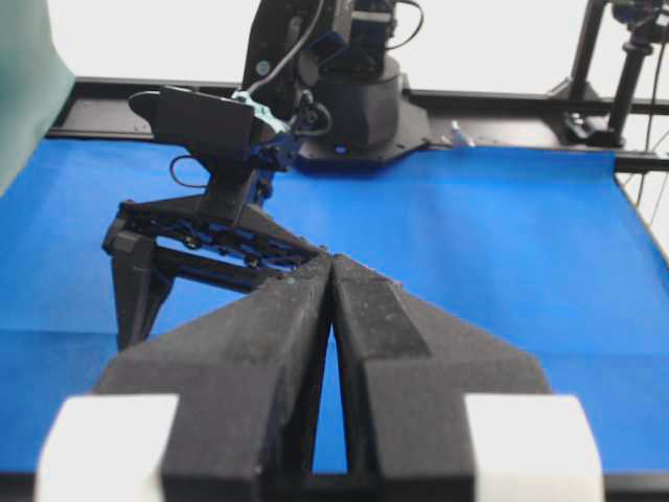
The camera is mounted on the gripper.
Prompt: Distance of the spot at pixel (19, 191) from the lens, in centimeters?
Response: 66.2 centimeters

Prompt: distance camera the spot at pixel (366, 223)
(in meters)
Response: 0.643 meters

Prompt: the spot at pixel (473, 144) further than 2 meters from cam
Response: no

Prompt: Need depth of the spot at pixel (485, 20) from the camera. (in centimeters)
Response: 97.9 centimeters

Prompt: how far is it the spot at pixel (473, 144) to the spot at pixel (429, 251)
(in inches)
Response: 8.1 inches

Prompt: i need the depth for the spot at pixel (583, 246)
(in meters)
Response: 0.627 meters

